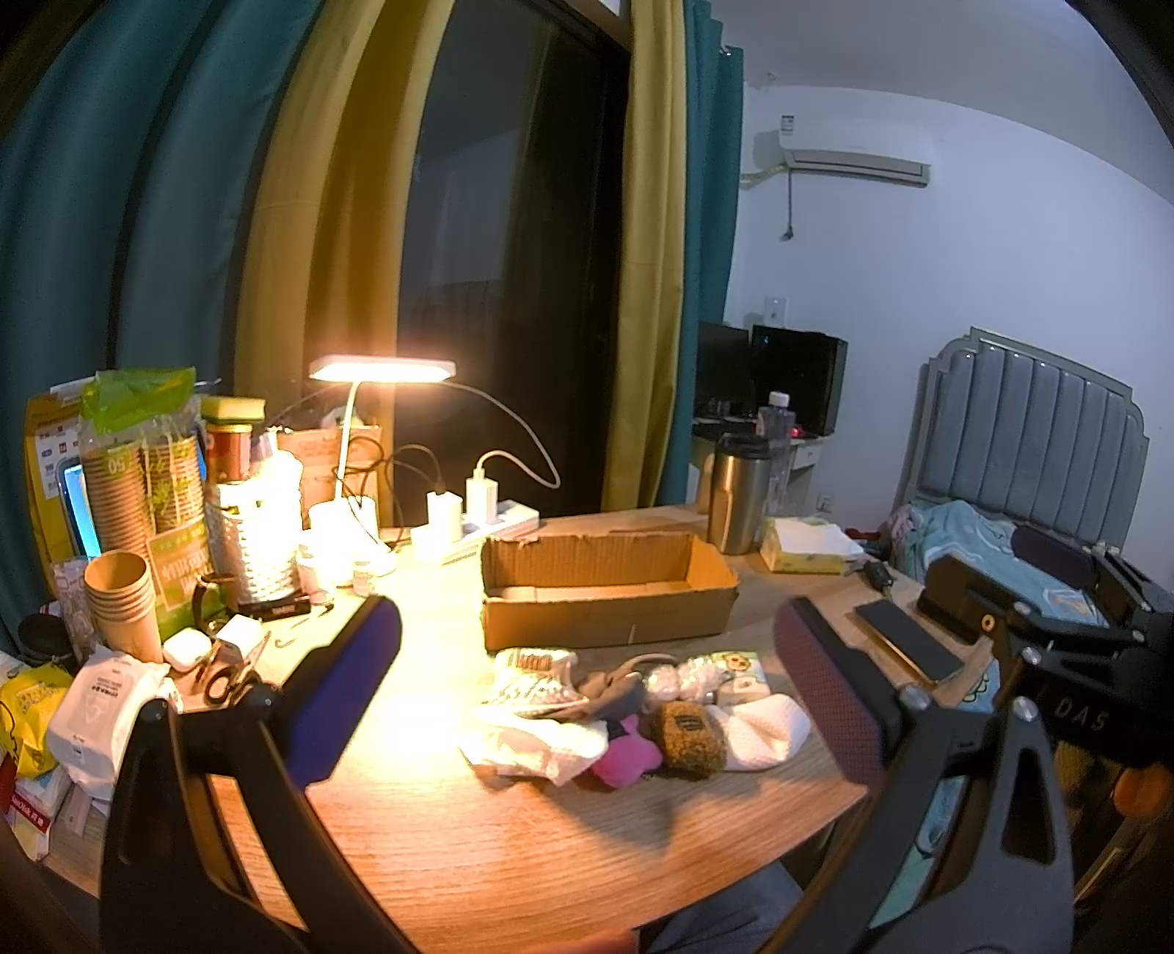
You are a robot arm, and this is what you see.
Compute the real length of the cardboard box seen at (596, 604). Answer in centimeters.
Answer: 28.0
